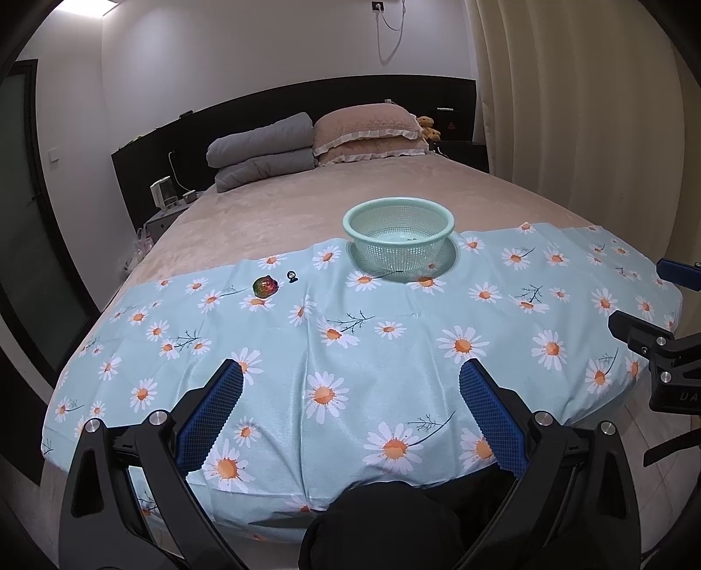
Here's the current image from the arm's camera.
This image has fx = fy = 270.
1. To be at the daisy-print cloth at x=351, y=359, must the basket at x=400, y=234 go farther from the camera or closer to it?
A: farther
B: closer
B: closer
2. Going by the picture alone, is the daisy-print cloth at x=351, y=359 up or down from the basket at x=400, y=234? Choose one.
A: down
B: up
A: down
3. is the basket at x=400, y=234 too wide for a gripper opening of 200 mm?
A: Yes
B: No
B: No
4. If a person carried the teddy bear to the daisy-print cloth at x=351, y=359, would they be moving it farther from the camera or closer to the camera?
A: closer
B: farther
A: closer
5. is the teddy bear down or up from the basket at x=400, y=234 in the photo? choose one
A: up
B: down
A: up
